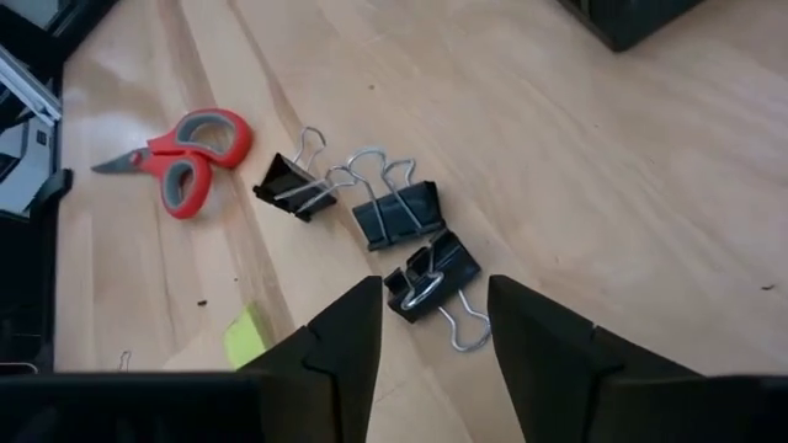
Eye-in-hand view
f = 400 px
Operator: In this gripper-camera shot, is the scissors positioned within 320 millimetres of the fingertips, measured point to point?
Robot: yes
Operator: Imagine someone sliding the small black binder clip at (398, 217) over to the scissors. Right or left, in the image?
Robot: left
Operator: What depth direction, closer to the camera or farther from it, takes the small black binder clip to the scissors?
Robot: farther
